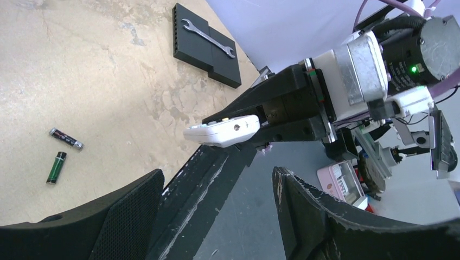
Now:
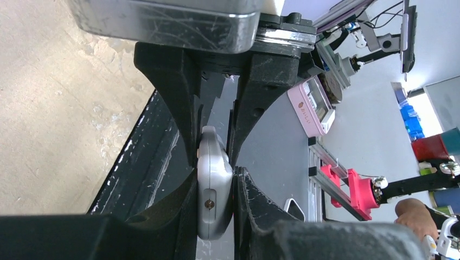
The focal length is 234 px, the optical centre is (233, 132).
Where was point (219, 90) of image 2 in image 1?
[250, 160]
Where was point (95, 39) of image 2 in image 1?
[162, 108]
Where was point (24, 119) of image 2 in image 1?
[102, 157]
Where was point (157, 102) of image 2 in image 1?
[195, 161]
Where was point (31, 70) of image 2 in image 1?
[117, 125]
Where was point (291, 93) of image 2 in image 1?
[319, 174]
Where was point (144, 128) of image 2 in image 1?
[180, 180]
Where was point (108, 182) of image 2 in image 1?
hidden
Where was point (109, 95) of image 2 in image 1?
[161, 150]
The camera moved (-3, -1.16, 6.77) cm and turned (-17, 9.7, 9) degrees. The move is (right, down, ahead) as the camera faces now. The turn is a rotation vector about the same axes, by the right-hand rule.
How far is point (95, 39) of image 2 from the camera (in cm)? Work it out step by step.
Match in image 1: (162, 108)
Lens distortion: small
Corrected for the turn = (162, 108) rotated by (17, -9.7, -9) degrees = (99, 46)
Parallax in y = 46 − 39 = 7 px, too small to triangulate
Depth by eye ≈ 33.5 cm
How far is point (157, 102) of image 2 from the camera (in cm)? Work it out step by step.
Match in image 1: (195, 161)
Lens distortion: small
Corrected for the turn = (195, 161) rotated by (17, -9.7, -9) degrees = (152, 100)
Parallax in x = 152 − 157 = -5 px, too small to triangulate
Depth by eye ≈ 38.1 cm
